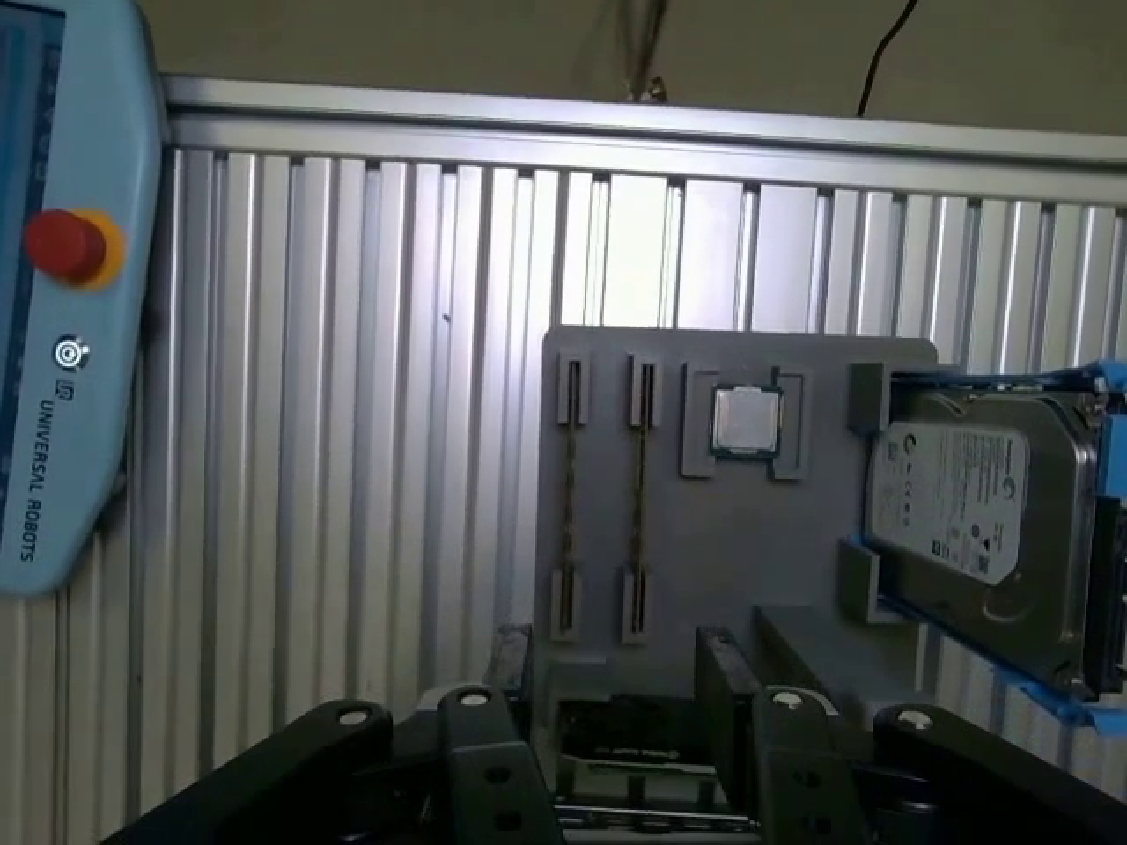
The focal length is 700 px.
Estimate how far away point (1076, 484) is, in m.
0.222
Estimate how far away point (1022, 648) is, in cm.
24.4
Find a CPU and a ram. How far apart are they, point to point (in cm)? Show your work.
CPU: at (745, 423), depth: about 35.1 cm
Ram: at (638, 511), depth: about 36.3 cm
Difference in the image plane: about 7.0 cm
Depth difference = 36.3 - 35.1 = 1.2 cm
Straight-line distance = sqrt(difference in the image plane^2 + depth difference^2) = sqrt(7.0^2 + 1.2^2) = 7.1 cm
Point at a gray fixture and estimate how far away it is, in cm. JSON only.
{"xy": [722, 546], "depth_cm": 36.6}
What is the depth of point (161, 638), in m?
0.374
